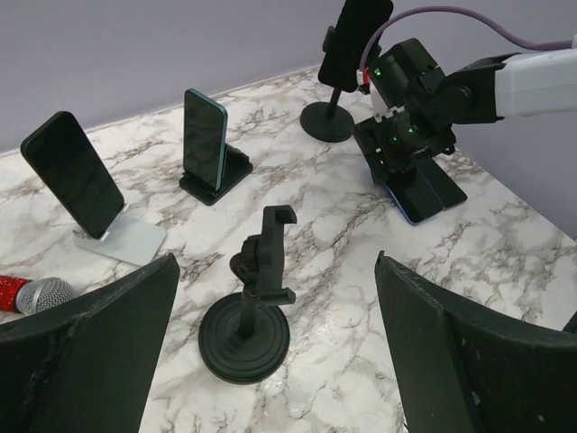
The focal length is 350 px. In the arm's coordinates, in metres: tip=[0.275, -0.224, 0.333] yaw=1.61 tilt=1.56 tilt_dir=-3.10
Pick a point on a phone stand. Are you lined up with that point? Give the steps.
Phone stand: at (131, 241)
Going straight down, the gripper lands at: (237, 414)
Offset right in the image ≈ -0.167 m
Offset up in the image ≈ 0.206 m
Image right, in the arm's axes = (cos(yaw), sin(yaw)) = (cos(1.61), sin(1.61)) = (-0.039, 0.999)
Image up, in the arm's axes = (-sin(yaw), cos(yaw)) = (-0.999, -0.039)
Move = offset right × image right + offset up × image up = -0.167 × (-0.039, 0.999) + 0.206 × (-0.999, -0.039) = (-0.199, -0.175) m
Goal = tip + move = (0.275, -0.224) + (-0.199, -0.175) = (0.076, -0.399) m
Distance to move = √((-0.199)² + (-0.175)²) = 0.265 m
Lined up (within 0.02 m)? 0.265 ≥ 0.02, so no
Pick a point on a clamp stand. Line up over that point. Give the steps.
Clamp stand: at (243, 333)
Going straight down, the gripper lands at: (237, 414)
Offset right in the image ≈ -0.002 m
Offset up in the image ≈ 0.080 m
Image right, in the arm's axes = (cos(yaw), sin(yaw)) = (cos(1.61), sin(1.61)) = (-0.039, 0.999)
Image up, in the arm's axes = (-sin(yaw), cos(yaw)) = (-0.999, -0.039)
Move = offset right × image right + offset up × image up = -0.002 × (-0.039, 0.999) + 0.080 × (-0.999, -0.039) = (-0.080, -0.005) m
Goal = tip + move = (0.275, -0.224) + (-0.080, -0.005) = (0.195, -0.229) m
Distance to move = √((-0.080)² + (-0.005)²) = 0.080 m
Lined up already (within 0.02 m)? 0.080 ≥ 0.02, so no
